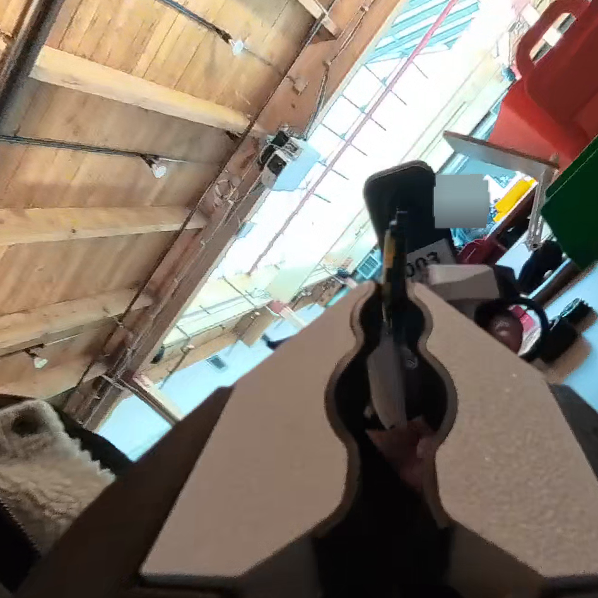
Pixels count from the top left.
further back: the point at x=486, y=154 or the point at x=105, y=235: point at x=105, y=235
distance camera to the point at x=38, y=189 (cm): 434.8
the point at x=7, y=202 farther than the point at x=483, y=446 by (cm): 416.1
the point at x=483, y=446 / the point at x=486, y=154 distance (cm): 104.0
